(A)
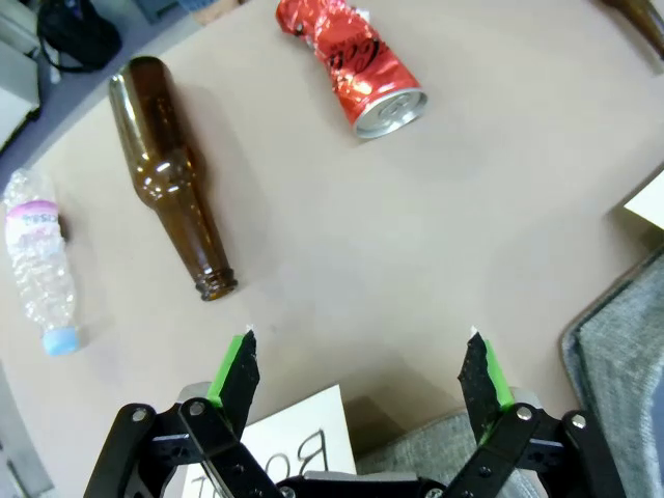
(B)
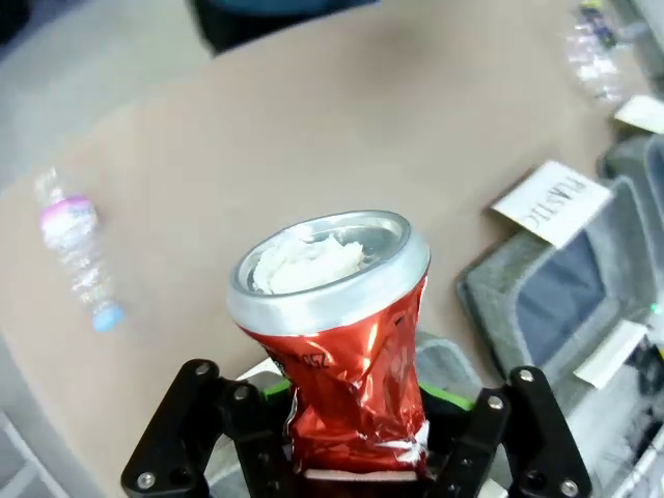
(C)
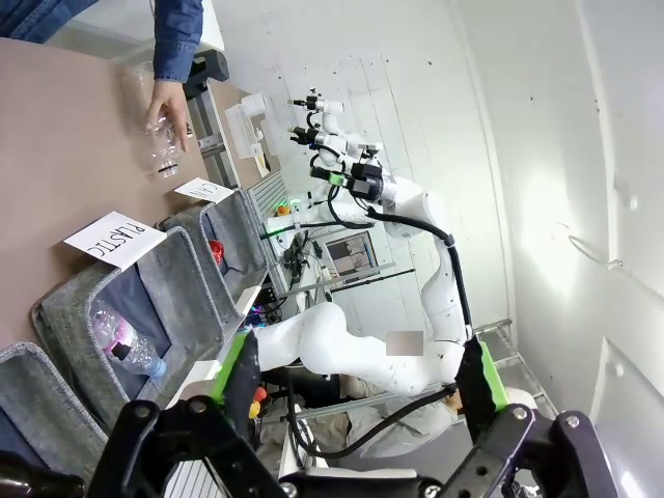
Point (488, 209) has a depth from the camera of 349.7 centimeters.
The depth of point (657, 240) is 140.0 centimeters.
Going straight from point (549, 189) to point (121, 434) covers 294.0 centimeters.
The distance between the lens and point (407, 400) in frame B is 9.2 centimeters.
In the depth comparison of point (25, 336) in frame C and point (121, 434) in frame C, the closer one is point (121, 434) in frame C.
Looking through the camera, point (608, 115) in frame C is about 151.9 centimeters away.
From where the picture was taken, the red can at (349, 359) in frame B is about 8.1 centimeters away.
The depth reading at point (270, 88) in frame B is 38.7 centimeters.
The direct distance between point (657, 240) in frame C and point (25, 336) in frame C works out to 227.9 centimeters.
